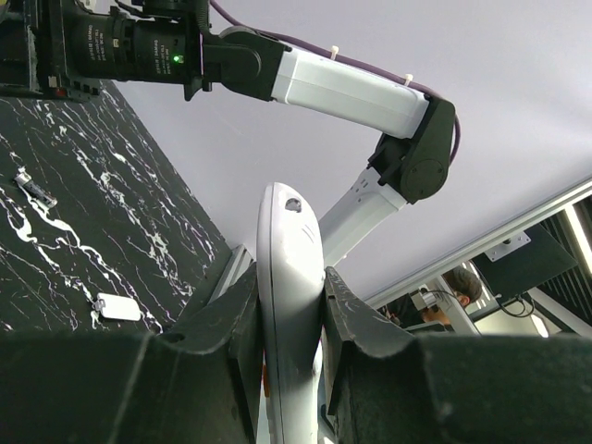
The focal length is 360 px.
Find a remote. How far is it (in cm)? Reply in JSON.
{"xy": [289, 277], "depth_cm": 10.1}
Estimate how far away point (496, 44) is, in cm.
73.6
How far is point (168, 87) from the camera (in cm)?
76.5
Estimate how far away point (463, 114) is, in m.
0.778
